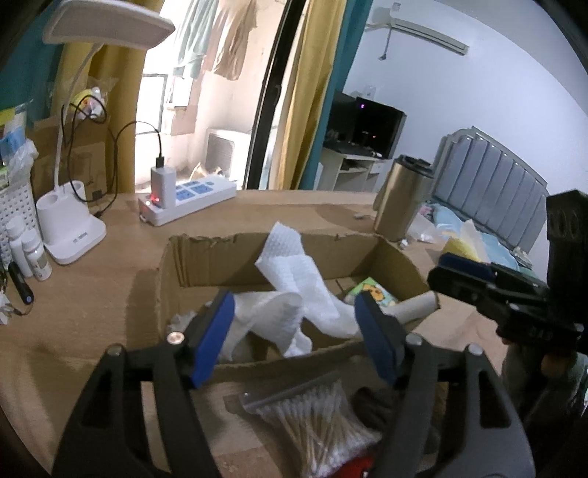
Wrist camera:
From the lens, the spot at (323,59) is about 77.8 cm away.
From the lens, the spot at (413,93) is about 154.2 cm away.
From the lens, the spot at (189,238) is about 19.5 cm away.
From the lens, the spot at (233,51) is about 112.8 cm away.
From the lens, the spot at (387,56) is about 148.2 cm away.
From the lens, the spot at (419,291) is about 22.7 cm away.
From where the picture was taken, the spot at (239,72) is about 122.4 cm away.
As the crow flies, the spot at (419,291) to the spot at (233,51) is 172.4 cm.
